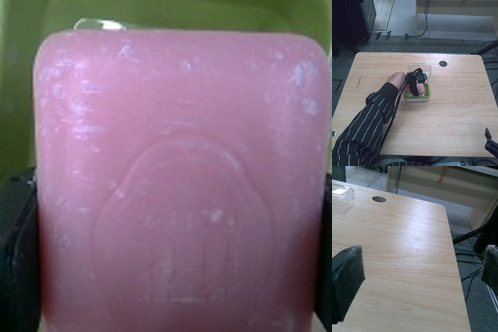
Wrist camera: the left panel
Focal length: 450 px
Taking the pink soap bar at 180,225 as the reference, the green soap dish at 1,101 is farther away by 4.7 cm.
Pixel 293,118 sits 7.0 cm from the camera.
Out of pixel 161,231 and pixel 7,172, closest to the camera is pixel 161,231.
